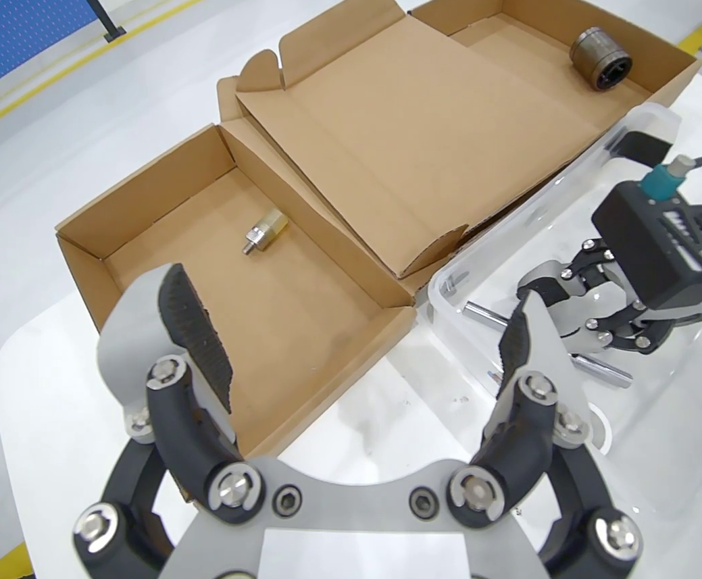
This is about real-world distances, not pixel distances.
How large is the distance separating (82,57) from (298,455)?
9.287 ft

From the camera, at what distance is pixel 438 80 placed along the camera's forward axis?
36.7 cm

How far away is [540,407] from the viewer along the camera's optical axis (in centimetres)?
7.7

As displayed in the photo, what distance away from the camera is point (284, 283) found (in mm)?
347

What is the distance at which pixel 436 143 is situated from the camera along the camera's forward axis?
33.5cm

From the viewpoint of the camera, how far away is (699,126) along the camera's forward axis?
37.4cm

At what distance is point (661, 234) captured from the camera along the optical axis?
15.6 centimetres

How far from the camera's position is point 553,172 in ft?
0.99

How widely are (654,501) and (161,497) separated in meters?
0.41

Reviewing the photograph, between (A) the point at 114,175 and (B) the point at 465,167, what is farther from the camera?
(A) the point at 114,175

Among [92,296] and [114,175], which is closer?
[92,296]

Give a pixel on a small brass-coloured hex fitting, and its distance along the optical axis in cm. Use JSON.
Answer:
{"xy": [262, 231], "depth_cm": 35.0}

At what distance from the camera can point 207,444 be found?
2.90 inches

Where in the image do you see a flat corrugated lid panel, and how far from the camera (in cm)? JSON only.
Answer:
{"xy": [407, 134], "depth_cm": 34.6}

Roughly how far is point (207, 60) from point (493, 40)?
182.6cm

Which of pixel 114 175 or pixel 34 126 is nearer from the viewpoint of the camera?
pixel 114 175

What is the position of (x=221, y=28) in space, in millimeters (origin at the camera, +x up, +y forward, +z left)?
(1579, 1819, 782)

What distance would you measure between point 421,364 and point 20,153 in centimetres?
237.7

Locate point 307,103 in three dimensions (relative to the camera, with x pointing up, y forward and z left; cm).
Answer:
(23.1, 38.8, 5.4)
